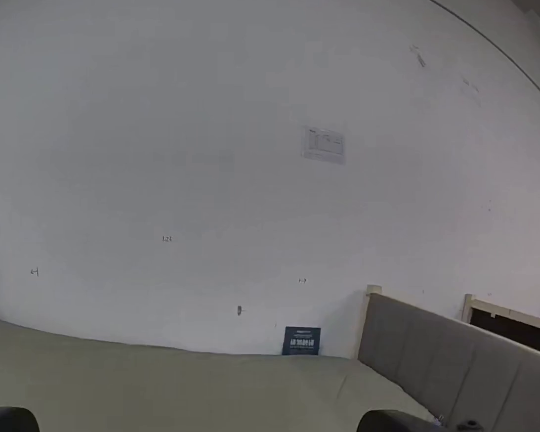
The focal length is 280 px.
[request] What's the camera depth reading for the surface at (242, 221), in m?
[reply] 1.20 m or so.
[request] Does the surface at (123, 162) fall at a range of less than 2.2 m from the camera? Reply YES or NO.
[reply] YES
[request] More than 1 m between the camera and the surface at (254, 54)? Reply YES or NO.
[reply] YES
